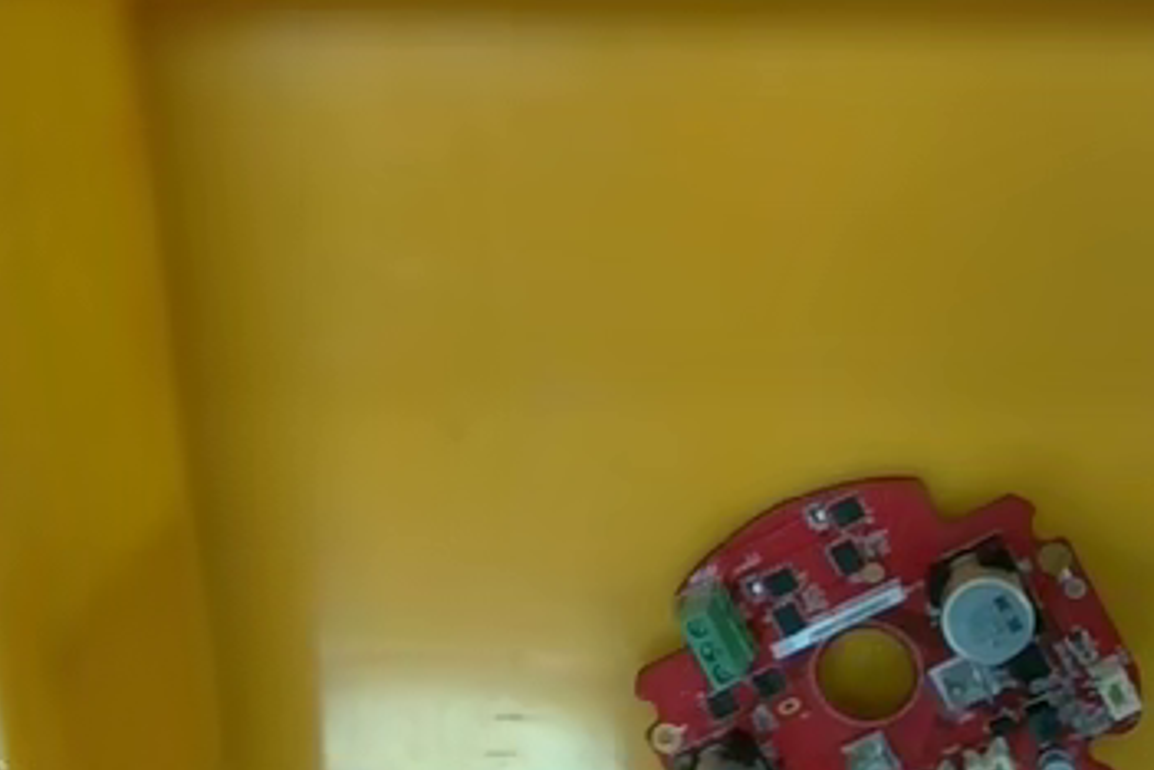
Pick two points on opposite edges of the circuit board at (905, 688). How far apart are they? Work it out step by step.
Real size ≈ 9.0 cm
Opposite edges: (664, 769), (1110, 621)
Size in pixels = √((1110 - 664)² + (769 - 621)²) = 470 px
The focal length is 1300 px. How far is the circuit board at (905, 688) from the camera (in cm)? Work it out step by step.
Distance from the camera = focal length × real size / size in pixels = 1300 × 9.0 / 470 = 24.9 cm
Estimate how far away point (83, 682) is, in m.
0.22
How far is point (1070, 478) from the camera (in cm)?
24.3
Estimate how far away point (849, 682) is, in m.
0.25
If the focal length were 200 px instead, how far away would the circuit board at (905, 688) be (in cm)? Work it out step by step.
Distance from the camera = focal length × real size / size in pixels = 200 × 9.0 / 470 = 3.8 cm
